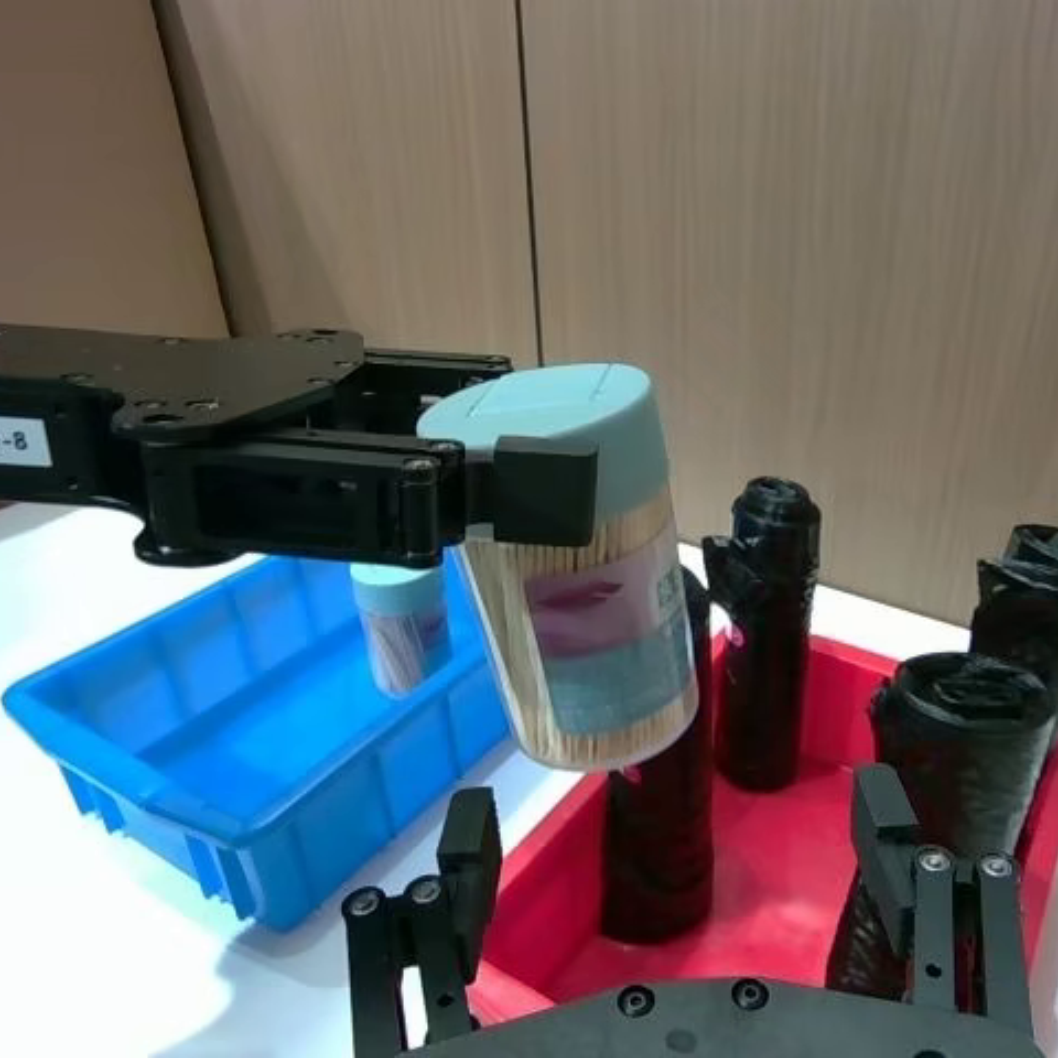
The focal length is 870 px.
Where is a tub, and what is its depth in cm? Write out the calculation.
Position in the image: (404, 629)
Edge pixels: (365, 631), (445, 619)
Apparent span = √((445 − 365)² + (631 − 619)²) = 81 px
Physical span ≈ 4.5 cm
Distance from the camera = focal length × physical span / apparent span = 870 × 4.5 / 81 = 48.3 cm
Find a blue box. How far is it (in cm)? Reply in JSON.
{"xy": [197, 750], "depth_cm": 46.3}
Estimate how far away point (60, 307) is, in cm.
74.9
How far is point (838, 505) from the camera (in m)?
0.60
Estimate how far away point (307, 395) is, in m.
0.16
